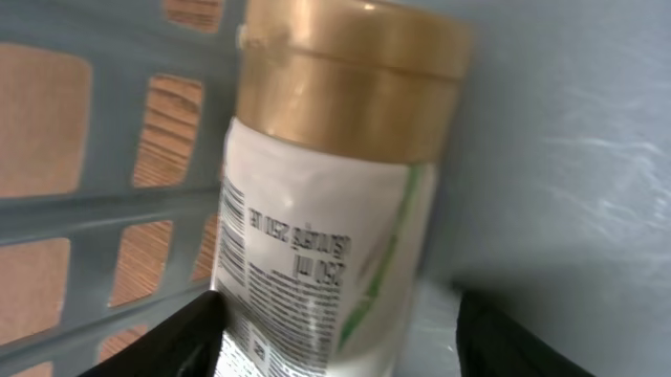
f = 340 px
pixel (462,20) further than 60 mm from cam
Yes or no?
Yes
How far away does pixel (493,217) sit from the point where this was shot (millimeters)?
Maybe 93 mm.
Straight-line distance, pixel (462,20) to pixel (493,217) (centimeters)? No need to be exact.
They're about 5 cm apart.
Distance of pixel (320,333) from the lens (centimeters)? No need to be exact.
Depth: 8 cm.
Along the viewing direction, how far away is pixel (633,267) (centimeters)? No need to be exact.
Estimated at 8 cm.
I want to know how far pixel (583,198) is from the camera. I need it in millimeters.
About 84 mm.
